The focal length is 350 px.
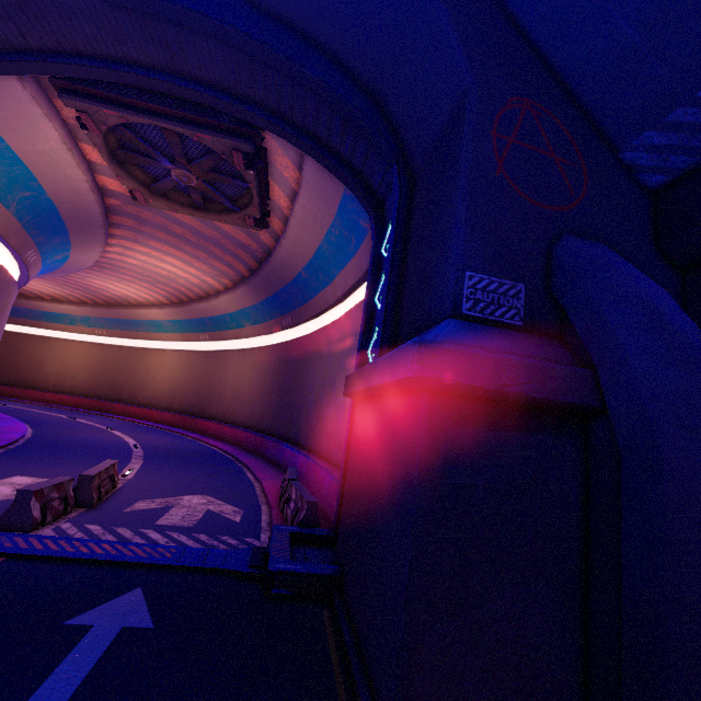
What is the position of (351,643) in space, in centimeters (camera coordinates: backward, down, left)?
(-479, 400, -1)

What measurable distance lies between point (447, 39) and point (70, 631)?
1014cm

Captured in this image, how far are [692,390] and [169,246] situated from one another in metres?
24.6

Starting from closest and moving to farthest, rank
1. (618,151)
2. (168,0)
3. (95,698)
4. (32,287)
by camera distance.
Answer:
(95,698) < (618,151) < (168,0) < (32,287)

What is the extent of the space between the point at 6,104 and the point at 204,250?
1149 centimetres

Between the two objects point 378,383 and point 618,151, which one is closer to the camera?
point 378,383

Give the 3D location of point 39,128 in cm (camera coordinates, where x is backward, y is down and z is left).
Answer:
(-1130, -715, 1001)

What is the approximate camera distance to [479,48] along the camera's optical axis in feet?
18.1

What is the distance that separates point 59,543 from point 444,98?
35.7 feet

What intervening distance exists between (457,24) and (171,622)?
9.97 metres

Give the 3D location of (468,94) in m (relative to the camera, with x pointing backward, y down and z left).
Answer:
(-5.44, -3.97, -1.83)

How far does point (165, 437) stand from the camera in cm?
2561

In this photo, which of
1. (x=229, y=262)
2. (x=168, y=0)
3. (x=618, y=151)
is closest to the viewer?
(x=618, y=151)

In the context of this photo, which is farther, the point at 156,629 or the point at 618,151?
the point at 618,151

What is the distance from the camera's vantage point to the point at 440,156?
6.25 m

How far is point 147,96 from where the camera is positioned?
10.4m

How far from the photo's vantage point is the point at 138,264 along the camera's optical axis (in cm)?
2567

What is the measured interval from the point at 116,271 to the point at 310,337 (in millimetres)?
18766

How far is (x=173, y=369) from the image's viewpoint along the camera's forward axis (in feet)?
119

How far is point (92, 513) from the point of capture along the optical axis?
8.76 meters

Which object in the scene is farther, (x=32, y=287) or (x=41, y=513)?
(x=32, y=287)

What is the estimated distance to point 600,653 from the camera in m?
3.64

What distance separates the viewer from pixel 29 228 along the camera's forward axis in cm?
1566
